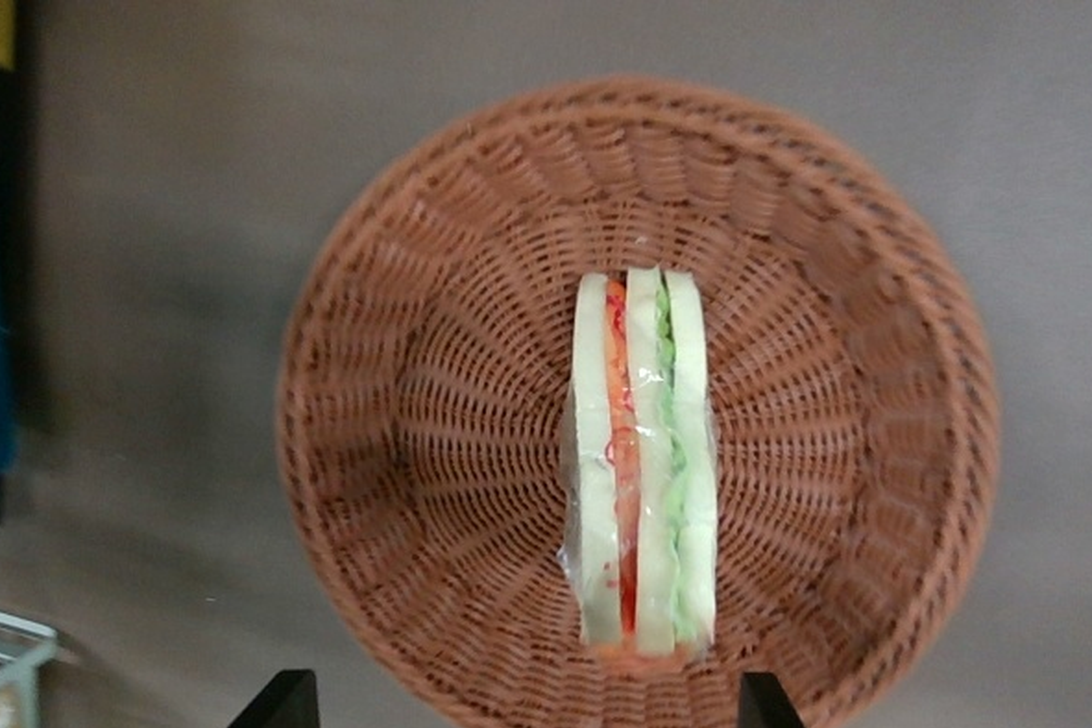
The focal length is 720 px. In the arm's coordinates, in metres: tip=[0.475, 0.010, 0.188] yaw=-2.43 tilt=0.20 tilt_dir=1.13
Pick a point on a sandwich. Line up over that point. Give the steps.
Sandwich: pixel (642, 490)
Going straight down, the gripper lands at: (593, 549)
Offset right in the picture: about 0.016 m
Offset up in the picture: about 0.019 m
Picture right, in the arm's axes = (cos(yaw), sin(yaw)) = (cos(-2.43), sin(-2.43)) = (-0.757, -0.653)
Picture up, in the arm's axes = (-sin(yaw), cos(yaw)) = (0.653, -0.757)
Move = offset right * picture right + offset up * picture up = 0.016 * (-0.757, -0.653) + 0.019 * (0.653, -0.757) = (0.000, -0.025) m
Target = tip + move = (0.475, 0.010) + (0.000, -0.025) = (0.475, -0.015) m
Distance to move = sqrt(0.000^2 + (-0.025)^2) = 0.025 m
Lined up before the move (within 0.02 m)? 0.025 >= 0.02, so no
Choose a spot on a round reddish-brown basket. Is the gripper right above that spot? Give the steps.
Round reddish-brown basket: pixel (418, 464)
Going straight down, the gripper lands at: (593, 549)
Offset right in the picture: about -0.104 m
Offset up in the picture: about -0.001 m
Picture right, in the arm's axes = (cos(yaw), sin(yaw)) = (cos(-2.43), sin(-2.43)) = (-0.757, -0.653)
Picture up, in the arm's axes = (-sin(yaw), cos(yaw)) = (0.653, -0.757)
Move = offset right * picture right + offset up * picture up = -0.104 * (-0.757, -0.653) + (-0.001) * (0.653, -0.757) = (0.078, 0.069) m
Target = tip + move = (0.475, 0.010) + (0.078, 0.069) = (0.553, 0.079) m
Distance to move = sqrt(0.078^2 + 0.069^2) = 0.104 m
Lined up (within 0.02 m)? 0.104 >= 0.02, so no
